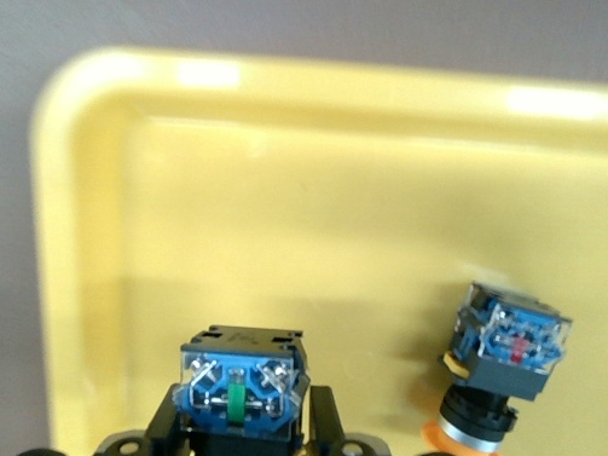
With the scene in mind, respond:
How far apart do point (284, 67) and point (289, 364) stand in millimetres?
104

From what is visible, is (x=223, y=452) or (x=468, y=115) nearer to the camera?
(x=223, y=452)

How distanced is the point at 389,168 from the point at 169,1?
113 millimetres

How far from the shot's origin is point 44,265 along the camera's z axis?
18.2 cm

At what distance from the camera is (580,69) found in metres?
0.20

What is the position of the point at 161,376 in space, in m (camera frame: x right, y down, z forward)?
(-0.070, 0.072, 0.223)

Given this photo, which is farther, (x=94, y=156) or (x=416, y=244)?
(x=416, y=244)

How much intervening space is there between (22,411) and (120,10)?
0.20 m

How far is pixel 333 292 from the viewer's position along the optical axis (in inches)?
8.53

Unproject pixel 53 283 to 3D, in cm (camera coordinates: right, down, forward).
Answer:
(-10.2, 2.3, 18.5)

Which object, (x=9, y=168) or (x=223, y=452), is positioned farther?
(x=9, y=168)

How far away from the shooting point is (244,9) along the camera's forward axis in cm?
18.8

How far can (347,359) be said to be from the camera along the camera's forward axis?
22.5 centimetres

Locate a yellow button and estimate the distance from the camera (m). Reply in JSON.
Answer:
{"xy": [243, 403], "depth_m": 0.128}

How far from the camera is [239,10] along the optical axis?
188mm

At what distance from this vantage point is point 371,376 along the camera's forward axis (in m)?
0.23

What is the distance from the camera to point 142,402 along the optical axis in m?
0.23

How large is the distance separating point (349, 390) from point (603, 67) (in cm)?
18.0
